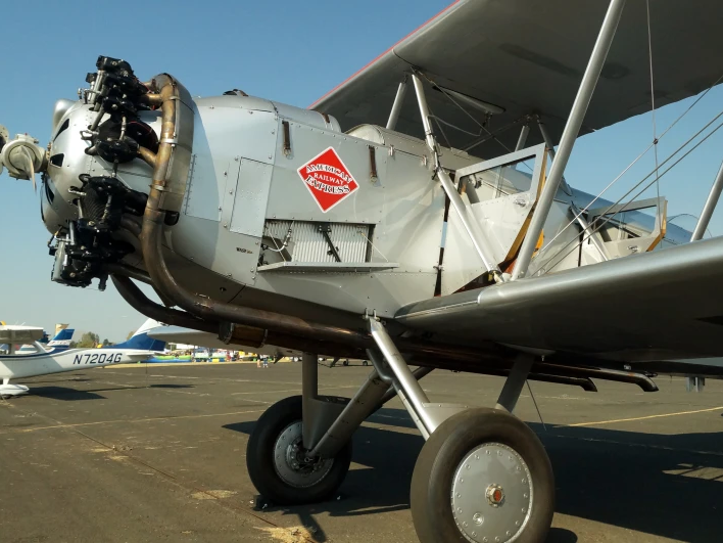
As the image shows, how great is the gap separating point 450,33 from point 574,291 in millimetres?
2391

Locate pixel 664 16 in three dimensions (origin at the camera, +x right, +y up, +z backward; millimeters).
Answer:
(2295, 1928, -4618)

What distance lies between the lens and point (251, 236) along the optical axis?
4.00 meters

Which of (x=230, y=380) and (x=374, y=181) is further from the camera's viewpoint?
(x=230, y=380)

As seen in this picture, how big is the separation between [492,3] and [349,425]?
141 inches

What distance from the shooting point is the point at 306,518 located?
4864 millimetres

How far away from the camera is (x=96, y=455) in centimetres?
786

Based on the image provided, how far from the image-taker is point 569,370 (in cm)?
609

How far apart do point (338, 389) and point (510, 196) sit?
57.6ft

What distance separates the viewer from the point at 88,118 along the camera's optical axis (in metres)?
3.71

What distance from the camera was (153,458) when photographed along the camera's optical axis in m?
7.62

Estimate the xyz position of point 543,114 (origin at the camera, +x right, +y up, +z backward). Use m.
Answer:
(1.81, 1.56, -6.02)

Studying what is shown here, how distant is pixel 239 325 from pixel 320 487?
2.07 m

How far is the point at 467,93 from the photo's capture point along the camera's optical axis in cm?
555

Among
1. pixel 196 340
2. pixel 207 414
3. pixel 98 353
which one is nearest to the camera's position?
pixel 196 340

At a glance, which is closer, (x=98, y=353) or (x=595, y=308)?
(x=595, y=308)

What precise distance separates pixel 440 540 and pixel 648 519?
2.61m

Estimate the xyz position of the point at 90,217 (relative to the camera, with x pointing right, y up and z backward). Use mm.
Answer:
(-1636, 327, -3611)

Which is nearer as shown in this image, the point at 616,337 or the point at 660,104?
the point at 616,337

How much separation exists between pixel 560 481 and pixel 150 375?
104 ft

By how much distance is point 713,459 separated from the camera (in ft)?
27.0

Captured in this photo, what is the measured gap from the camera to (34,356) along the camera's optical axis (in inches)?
887

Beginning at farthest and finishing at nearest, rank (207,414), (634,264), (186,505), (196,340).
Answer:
(207,414), (196,340), (186,505), (634,264)
